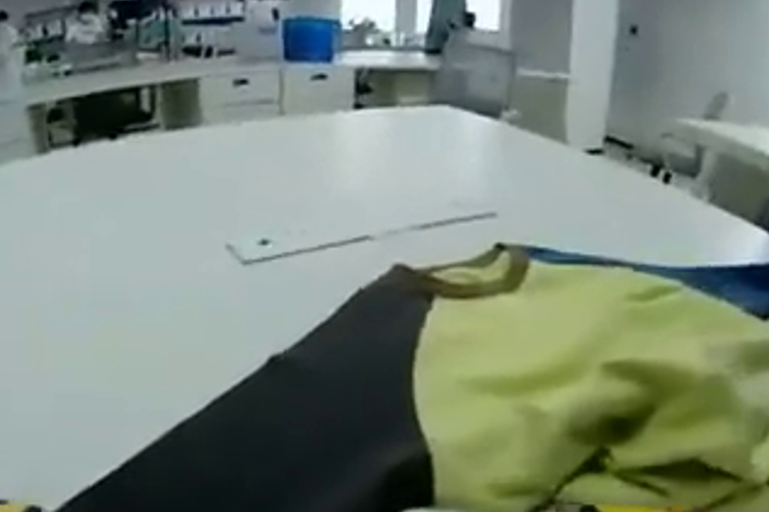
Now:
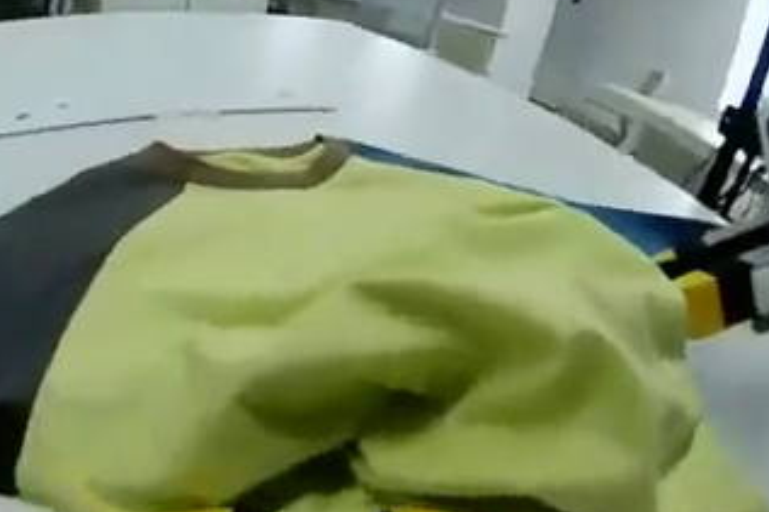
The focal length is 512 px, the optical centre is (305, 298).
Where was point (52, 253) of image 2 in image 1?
[376, 357]
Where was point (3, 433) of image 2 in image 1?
[420, 471]
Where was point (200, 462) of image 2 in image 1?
[545, 467]
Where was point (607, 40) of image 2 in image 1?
[668, 66]
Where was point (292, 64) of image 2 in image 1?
[437, 168]
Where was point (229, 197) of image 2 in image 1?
[466, 305]
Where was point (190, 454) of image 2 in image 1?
[541, 459]
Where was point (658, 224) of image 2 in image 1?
[743, 273]
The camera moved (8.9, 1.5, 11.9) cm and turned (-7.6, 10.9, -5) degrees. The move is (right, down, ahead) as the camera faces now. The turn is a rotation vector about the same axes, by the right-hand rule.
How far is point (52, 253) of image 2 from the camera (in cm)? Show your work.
Match in image 1: (376, 357)
Lens distortion: too large to triangulate
Depth by eye ~ 19.7 cm
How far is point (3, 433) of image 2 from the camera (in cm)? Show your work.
Match in image 1: (420, 471)
Lens distortion: too large to triangulate
Depth by eye ~ 12.7 cm
